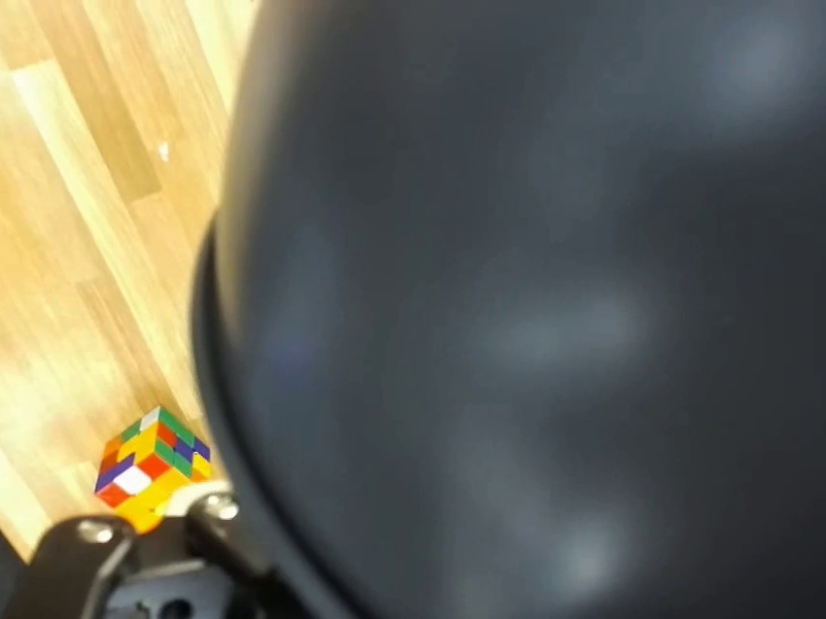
How wide do my fingers need to spread to hold the cube? Report lengths in centimeters. Reply in plain English.
Answer: The estimated width of the cube is 7.5 cm.
